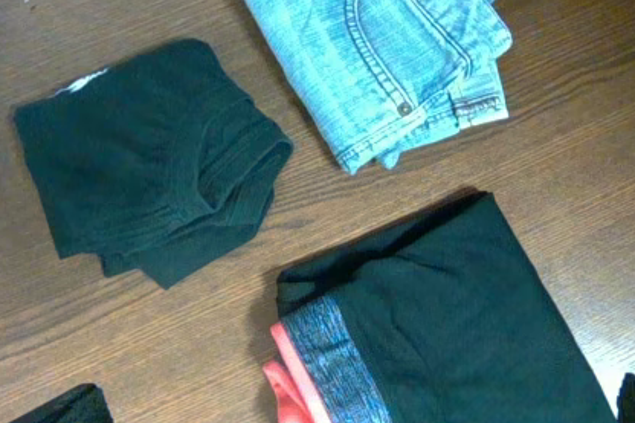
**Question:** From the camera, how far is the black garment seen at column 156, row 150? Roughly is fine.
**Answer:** approximately 34 cm

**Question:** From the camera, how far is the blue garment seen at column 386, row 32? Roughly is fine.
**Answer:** approximately 35 cm

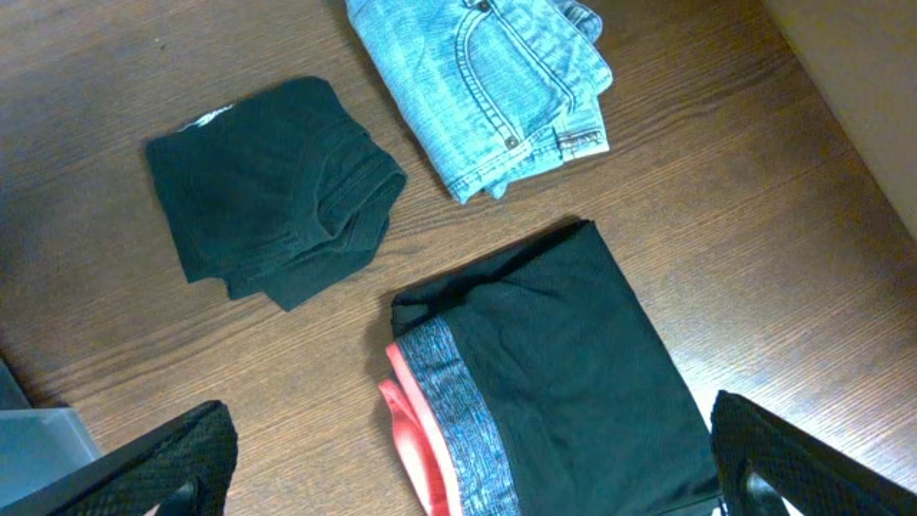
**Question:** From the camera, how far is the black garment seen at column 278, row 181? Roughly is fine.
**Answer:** approximately 34 cm

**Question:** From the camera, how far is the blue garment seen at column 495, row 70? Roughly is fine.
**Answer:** approximately 35 cm

